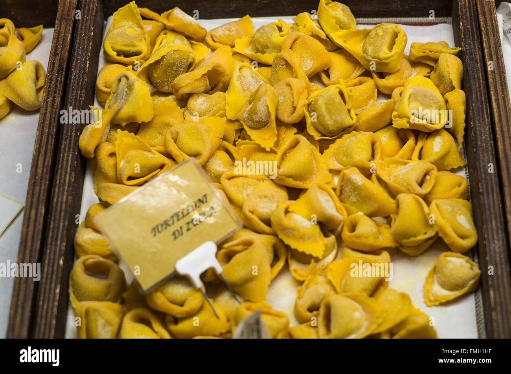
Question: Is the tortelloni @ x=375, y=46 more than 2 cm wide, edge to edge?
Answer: Yes.

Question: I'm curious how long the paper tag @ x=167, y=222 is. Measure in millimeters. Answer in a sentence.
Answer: In the real world, the longest dimension of the paper tag @ x=167, y=222 is about 94 mm.

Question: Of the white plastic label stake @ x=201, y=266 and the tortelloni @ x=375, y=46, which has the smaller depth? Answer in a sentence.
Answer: Between the white plastic label stake @ x=201, y=266 and the tortelloni @ x=375, y=46, the one more in the foreground is the white plastic label stake.

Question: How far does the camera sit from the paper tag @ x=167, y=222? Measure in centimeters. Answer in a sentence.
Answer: In this image, the depth of the paper tag @ x=167, y=222 is roughly 57.9 cm.

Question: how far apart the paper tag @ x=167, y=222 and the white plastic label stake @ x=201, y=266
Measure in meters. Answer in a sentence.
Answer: From the paper tag @ x=167, y=222 to the white plastic label stake @ x=201, y=266 it is 0.045 m.

